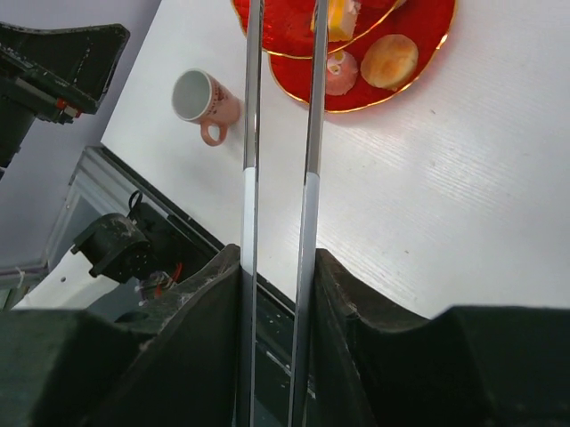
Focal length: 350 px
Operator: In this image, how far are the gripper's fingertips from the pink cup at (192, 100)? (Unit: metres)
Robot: ~0.403 metres
